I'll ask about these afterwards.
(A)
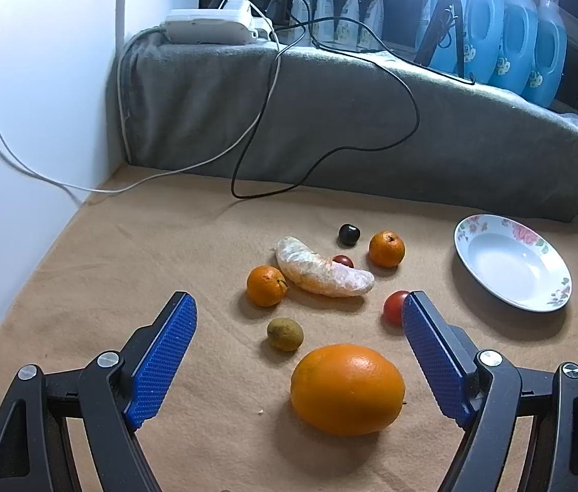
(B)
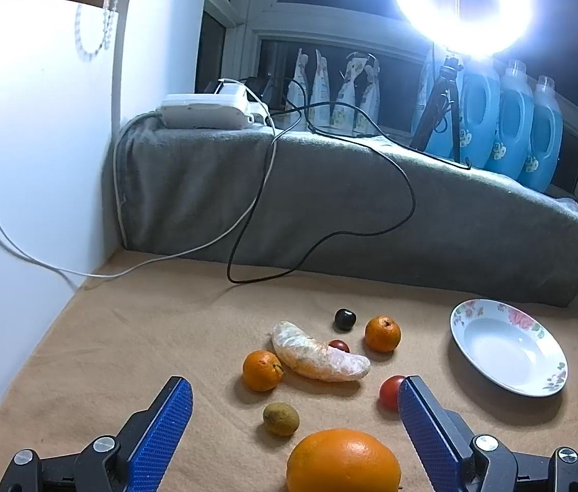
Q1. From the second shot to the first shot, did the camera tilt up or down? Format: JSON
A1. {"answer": "down"}

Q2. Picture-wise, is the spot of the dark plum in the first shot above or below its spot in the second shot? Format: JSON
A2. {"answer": "above"}

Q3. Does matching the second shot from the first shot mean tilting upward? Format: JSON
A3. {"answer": "yes"}

